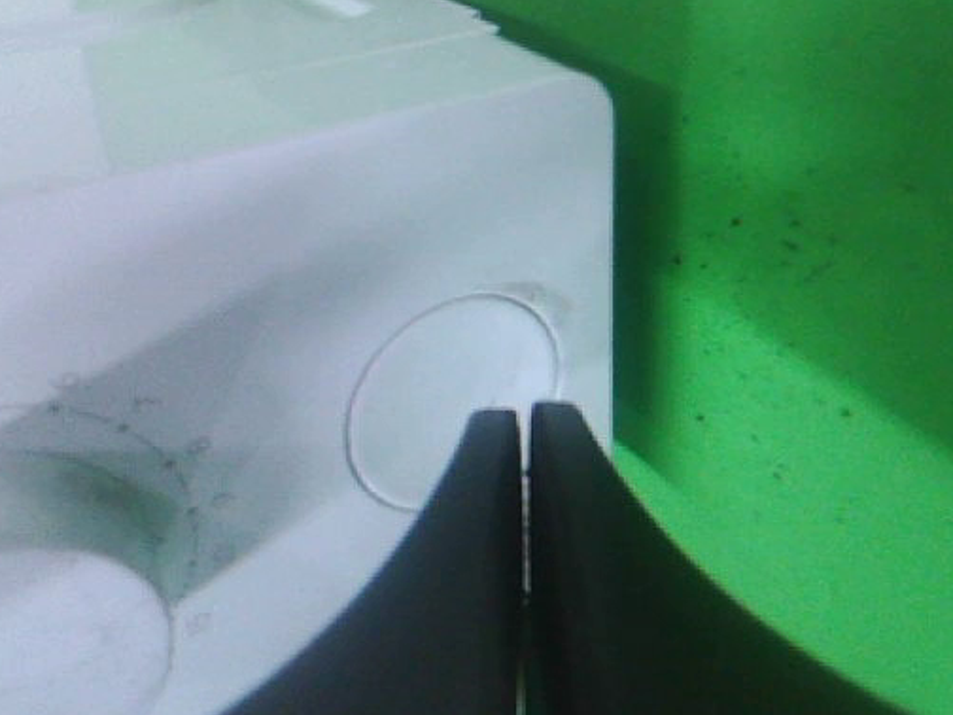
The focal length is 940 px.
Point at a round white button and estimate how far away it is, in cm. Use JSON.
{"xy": [447, 381], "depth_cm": 13.0}
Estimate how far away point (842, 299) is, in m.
0.129
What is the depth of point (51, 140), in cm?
11.3
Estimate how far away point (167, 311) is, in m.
0.108
